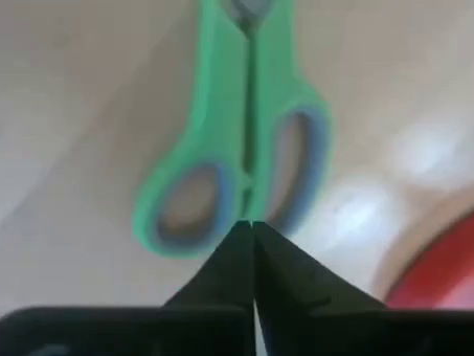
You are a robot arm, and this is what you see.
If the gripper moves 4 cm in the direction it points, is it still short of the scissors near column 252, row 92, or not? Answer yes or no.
no
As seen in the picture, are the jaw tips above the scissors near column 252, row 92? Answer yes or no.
no
